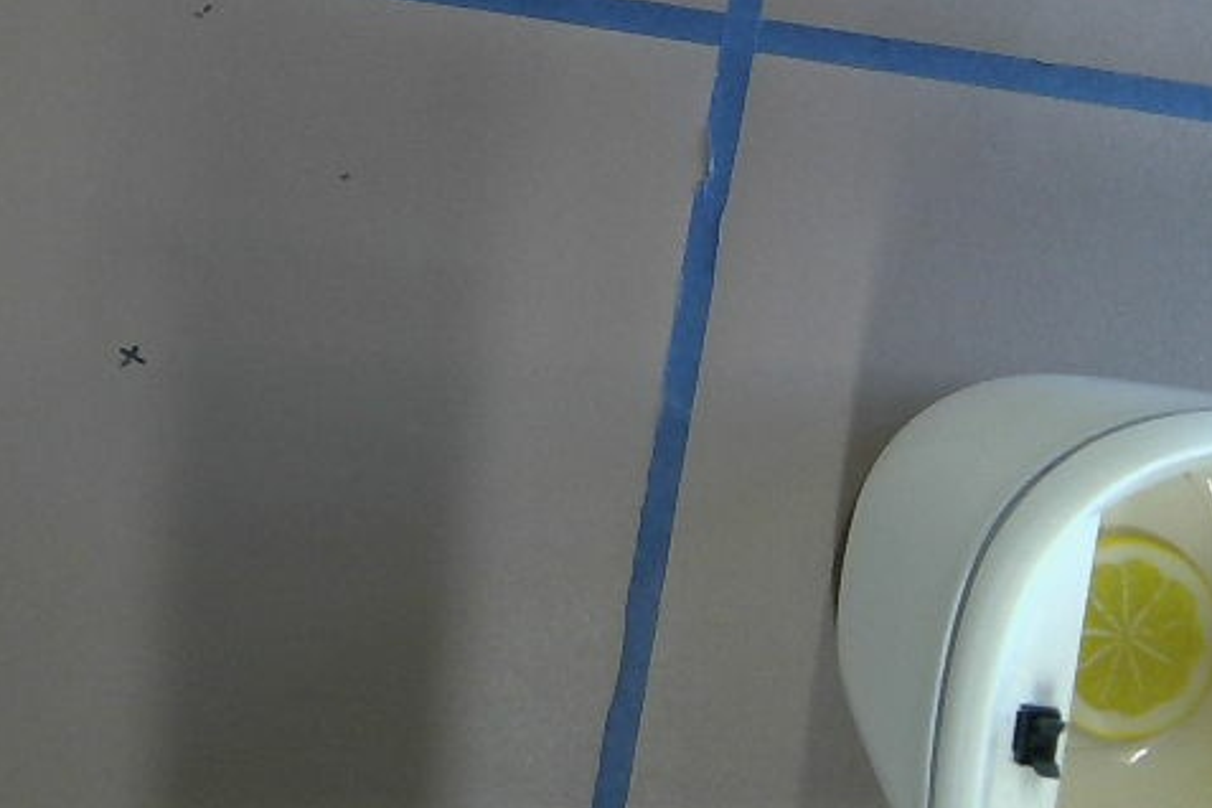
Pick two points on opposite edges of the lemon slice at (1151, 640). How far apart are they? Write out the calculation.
True size ≈ 6.0 cm
Edges: (1137, 741), (1166, 542)
Size in pixels = √((1166 − 1137)² + (741 − 542)²) = 201 px
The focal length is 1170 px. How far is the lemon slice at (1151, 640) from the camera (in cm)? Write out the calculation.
Depth = focal length × true size / size in pixels = 1170 × 6.0 / 201 = 34.9 cm
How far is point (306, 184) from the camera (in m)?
0.356
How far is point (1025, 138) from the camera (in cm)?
34.8
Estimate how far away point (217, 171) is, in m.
0.356
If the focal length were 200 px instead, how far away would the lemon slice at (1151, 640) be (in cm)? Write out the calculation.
Depth = focal length × true size / size in pixels = 200 × 6.0 / 201 = 6.0 cm
